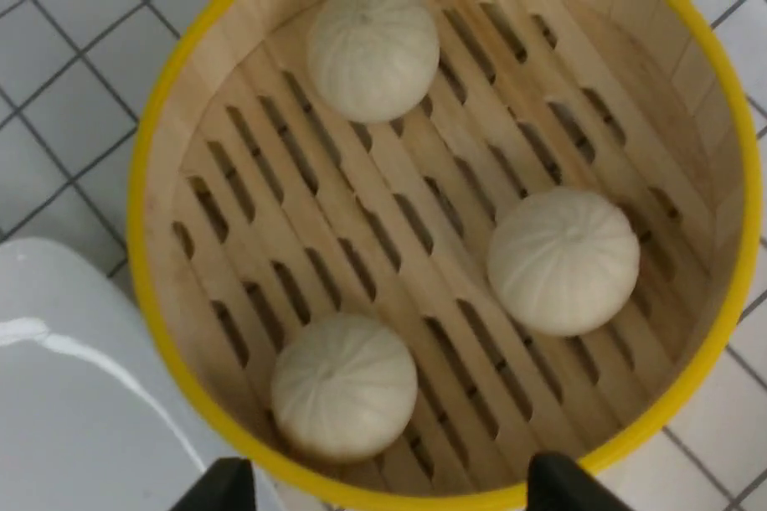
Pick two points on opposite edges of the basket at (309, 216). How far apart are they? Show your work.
Physical span ~ 21.2 cm
Opposite edges: (131, 259), (754, 259)
Span in pixels = 754 - 131 = 623 px
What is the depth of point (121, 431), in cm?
32.0
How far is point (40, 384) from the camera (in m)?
0.33
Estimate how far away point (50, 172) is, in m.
0.36
